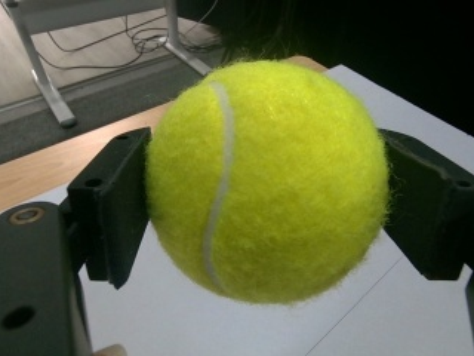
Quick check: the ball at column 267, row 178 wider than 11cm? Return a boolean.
False
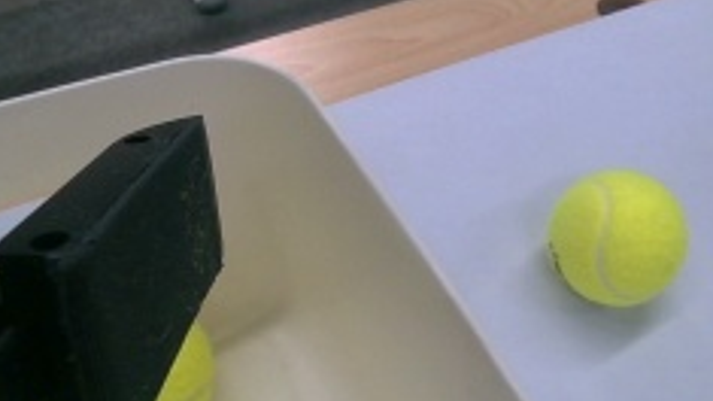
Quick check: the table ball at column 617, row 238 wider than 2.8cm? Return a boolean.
True
